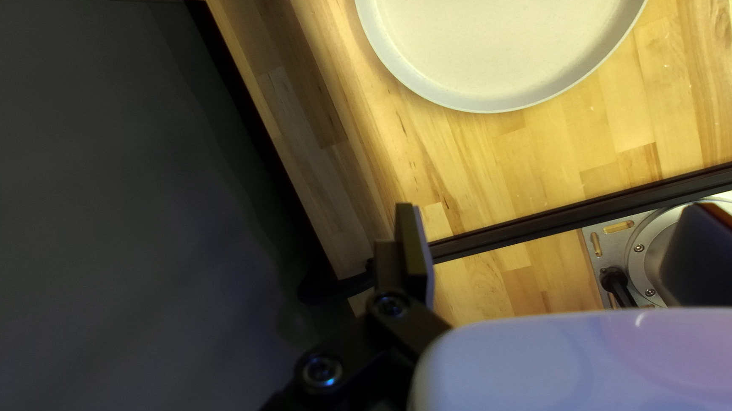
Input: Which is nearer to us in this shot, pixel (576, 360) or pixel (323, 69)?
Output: Comparing how far pixel (576, 360) and pixel (323, 69) are from the camera, the nearer is pixel (576, 360).
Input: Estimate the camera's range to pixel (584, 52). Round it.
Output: The camera depth at pixel (584, 52) is 41 centimetres.
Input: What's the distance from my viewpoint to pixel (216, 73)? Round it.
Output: Pixel (216, 73) has a depth from the camera of 65 centimetres.
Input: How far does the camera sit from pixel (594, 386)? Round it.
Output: Looking through the camera, pixel (594, 386) is about 7 centimetres away.
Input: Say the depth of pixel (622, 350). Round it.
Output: In this image, the depth of pixel (622, 350) is roughly 7 centimetres.
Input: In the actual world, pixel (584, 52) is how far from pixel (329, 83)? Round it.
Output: The real-world distance between pixel (584, 52) and pixel (329, 83) is approximately 24 centimetres.
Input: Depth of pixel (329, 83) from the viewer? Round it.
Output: Looking through the camera, pixel (329, 83) is about 47 centimetres away.
